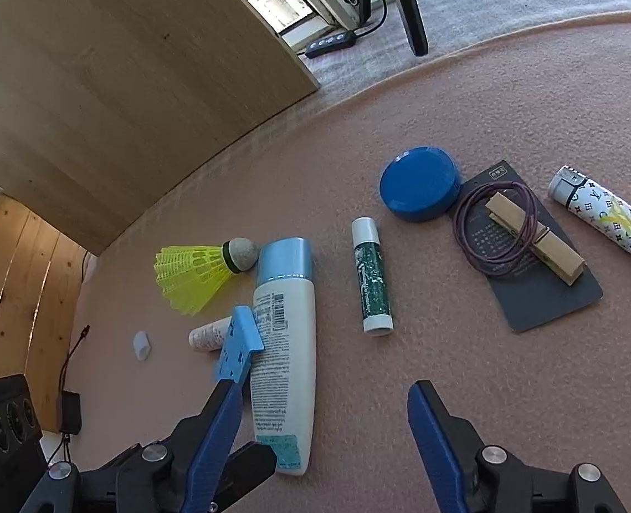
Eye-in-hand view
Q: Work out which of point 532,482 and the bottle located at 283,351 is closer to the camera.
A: Point 532,482
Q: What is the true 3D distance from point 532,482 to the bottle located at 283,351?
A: 14.9 centimetres
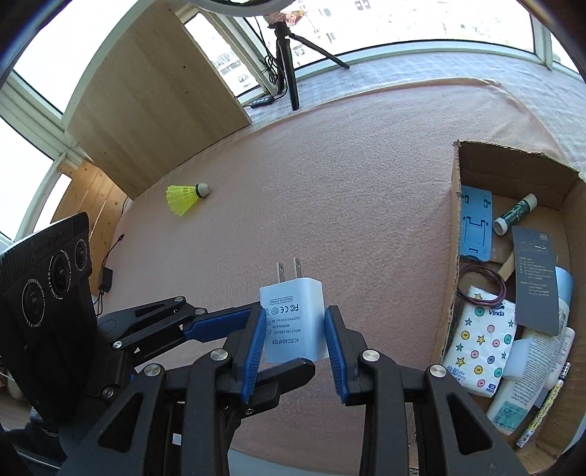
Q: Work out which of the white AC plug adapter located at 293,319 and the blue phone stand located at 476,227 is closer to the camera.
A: The white AC plug adapter
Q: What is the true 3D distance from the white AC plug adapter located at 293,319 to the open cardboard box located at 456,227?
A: 12.9 centimetres
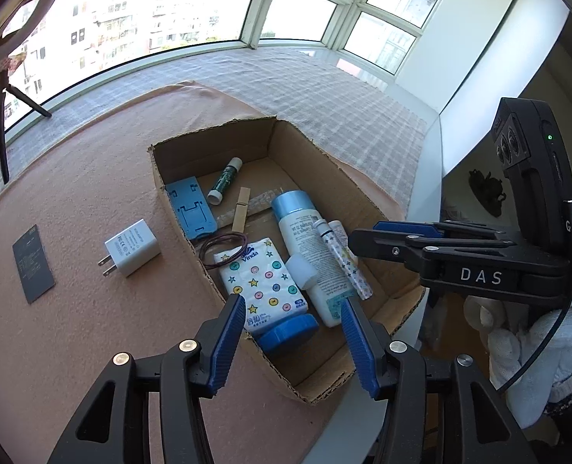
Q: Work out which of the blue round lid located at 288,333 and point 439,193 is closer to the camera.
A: The blue round lid located at 288,333
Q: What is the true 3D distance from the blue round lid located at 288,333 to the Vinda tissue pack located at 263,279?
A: 4.9 centimetres
